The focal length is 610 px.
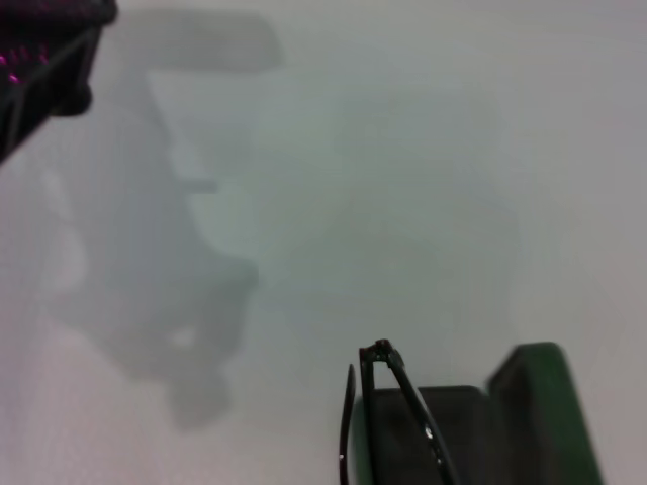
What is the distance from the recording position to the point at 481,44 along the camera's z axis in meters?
0.388

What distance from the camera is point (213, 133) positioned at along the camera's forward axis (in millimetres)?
313

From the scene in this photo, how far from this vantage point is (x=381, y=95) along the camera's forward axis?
0.353 m

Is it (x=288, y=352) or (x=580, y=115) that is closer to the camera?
(x=288, y=352)

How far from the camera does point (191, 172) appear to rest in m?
0.300

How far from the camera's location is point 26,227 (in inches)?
10.42

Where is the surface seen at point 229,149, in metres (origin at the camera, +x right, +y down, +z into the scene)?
(-0.051, -0.049, 0.312)

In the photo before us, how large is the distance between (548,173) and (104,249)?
0.243m

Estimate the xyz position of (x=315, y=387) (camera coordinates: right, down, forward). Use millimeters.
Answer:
(-6, 63, 269)

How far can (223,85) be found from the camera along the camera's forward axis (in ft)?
1.073

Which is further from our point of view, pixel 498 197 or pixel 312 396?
pixel 498 197

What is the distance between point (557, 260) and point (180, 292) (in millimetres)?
196

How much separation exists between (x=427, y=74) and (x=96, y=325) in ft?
0.767

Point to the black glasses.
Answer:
(368, 414)

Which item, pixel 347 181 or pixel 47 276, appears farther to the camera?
pixel 347 181

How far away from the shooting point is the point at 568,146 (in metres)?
0.366

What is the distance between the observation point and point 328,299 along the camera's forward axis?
291 mm

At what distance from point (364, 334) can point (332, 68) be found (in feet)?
0.515
